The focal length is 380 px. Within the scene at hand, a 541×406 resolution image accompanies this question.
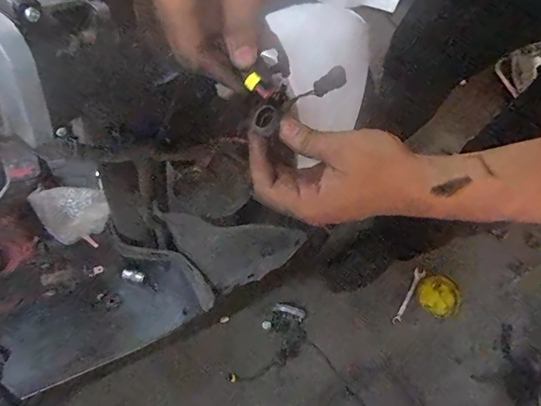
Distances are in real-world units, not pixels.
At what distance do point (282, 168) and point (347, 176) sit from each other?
4.8cm

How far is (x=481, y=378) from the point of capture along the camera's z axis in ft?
3.058

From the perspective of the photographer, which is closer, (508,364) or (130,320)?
(130,320)

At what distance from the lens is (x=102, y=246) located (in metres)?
0.674

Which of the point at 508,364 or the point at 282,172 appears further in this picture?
the point at 508,364

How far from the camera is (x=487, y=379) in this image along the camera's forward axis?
92.5 centimetres

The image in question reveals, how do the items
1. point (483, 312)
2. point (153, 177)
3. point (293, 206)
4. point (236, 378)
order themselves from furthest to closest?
point (483, 312), point (236, 378), point (153, 177), point (293, 206)

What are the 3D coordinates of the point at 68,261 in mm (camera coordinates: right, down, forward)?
(-340, 99, 637)

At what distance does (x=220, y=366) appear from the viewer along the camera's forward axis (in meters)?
0.902

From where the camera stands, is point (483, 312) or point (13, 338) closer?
point (13, 338)

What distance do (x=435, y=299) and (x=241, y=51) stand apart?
0.919 metres

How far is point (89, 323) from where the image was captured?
0.636 metres

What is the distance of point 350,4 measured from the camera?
1169 millimetres

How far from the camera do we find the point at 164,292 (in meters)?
0.681

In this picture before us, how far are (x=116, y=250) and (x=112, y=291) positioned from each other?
0.233ft

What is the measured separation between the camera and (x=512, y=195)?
0.239m

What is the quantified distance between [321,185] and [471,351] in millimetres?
922

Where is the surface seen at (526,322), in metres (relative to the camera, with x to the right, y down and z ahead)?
(0.646, 0.301, 0.953)

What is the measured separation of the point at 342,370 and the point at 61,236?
71.7 centimetres

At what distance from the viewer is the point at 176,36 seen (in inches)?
8.88

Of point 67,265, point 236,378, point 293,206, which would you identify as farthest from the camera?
point 236,378

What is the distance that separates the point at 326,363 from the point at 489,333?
0.419 metres

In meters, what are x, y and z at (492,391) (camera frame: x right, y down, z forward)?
(0.533, 0.452, 0.909)
